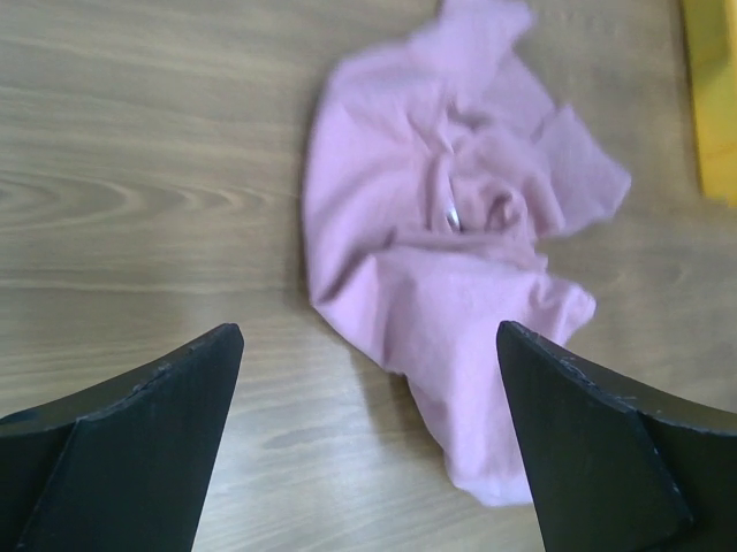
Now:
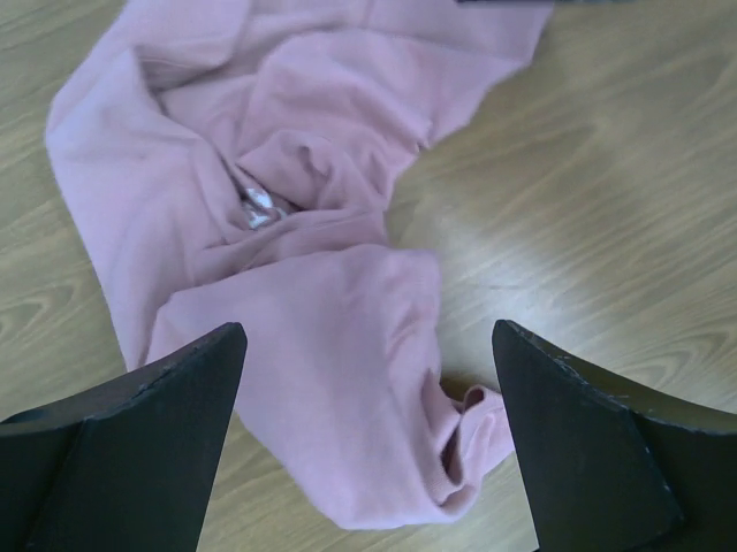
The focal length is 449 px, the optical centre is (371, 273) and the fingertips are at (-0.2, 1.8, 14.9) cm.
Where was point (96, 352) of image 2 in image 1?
[262, 265]
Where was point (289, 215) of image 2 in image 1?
[467, 234]
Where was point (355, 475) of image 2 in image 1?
[493, 438]
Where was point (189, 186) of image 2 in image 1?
[422, 178]
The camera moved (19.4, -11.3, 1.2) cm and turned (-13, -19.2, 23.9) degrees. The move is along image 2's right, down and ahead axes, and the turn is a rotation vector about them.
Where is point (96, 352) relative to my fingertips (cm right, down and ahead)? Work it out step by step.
Match in image 1: (262, 265)
Lens distortion: small
Corrected for the turn = (262, 265) rotated by (13, 19.2, -23.9) degrees = (395, 179)
Shift in x = 395 - 96 = 299 px
Pixels from centre = 395 - 371 = 24 px
Depth = (focal length · move right - pixels from centre · move ahead) / shift = (449 · 19.4 - 24 · 1.2) / 299 = (8710.6 - 28.8) / 299 = 8681.8 / 299 = 29.0 cm
Right of the camera ≈ -18.0 cm
Down from the camera ≈ 5.3 cm
Offset = (right, down, depth) - fingertips = (-18.0, 5.3, 29.0) - (-0.2, 1.8, 14.9) = (-17.8, 3.5, 14.1) cm
Between the fingers? no
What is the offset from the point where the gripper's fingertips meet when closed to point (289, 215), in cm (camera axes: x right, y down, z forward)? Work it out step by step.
Match in image 1: (467, 234)
Lens distortion: small
Corrected for the turn = (467, 234) rotated by (13, 19.2, -23.9) degrees = (597, 37)
Shift in x = 597 - 289 = 308 px
Pixels from centre = 597 - 371 = 226 px
Depth = (focal length · move right - pixels from centre · move ahead) / shift = (449 · 19.4 - 226 · 1.2) / 308 = (8710.6 - 271.2) / 308 = 8439.4 / 308 = 27.4 cm
Right of the camera = (x - centre x) · depth / focal length = (289 - 371) · 27.4 / 449 = -5.0 cm
Down from the camera = (y - centre y) · depth / focal length = (215 - 273) · 27.4 / 449 = -3.5 cm
Offset = (right, down, depth) - fingertips = (-5.0, -3.5, 27.4) - (-0.2, 1.8, 14.9) = (-4.8, -5.3, 12.5) cm
Between the fingers? no
